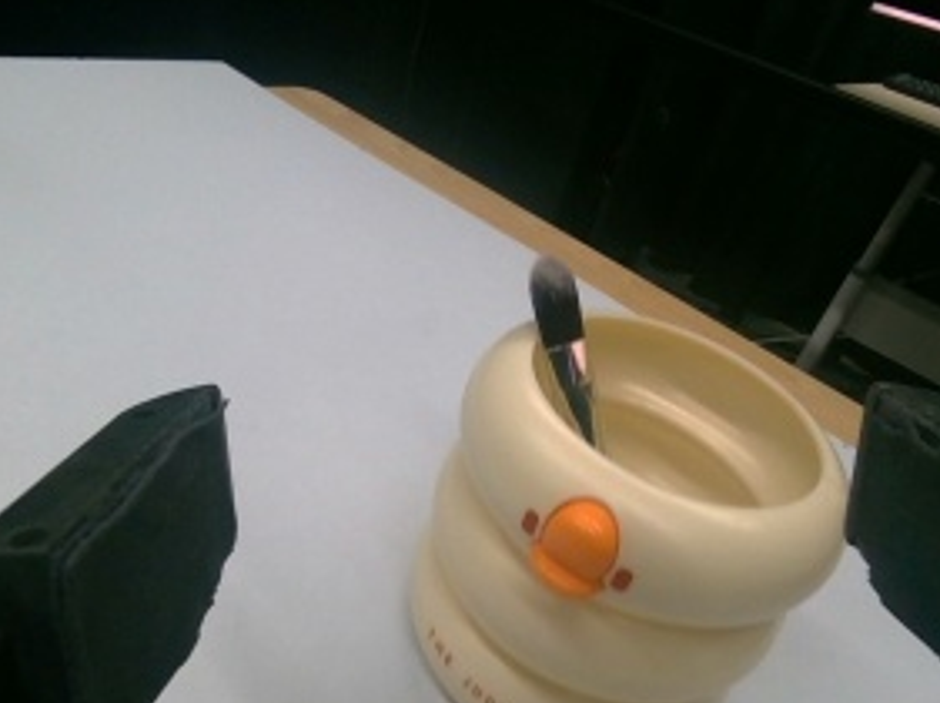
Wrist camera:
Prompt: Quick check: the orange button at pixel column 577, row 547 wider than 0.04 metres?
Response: nope

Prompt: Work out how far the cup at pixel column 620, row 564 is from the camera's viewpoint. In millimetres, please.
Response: 151 millimetres

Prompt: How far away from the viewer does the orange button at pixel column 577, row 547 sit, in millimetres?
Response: 151 millimetres

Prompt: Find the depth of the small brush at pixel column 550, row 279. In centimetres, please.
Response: 19.1 centimetres

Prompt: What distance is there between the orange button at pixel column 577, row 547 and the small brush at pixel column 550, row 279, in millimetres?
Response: 72 millimetres

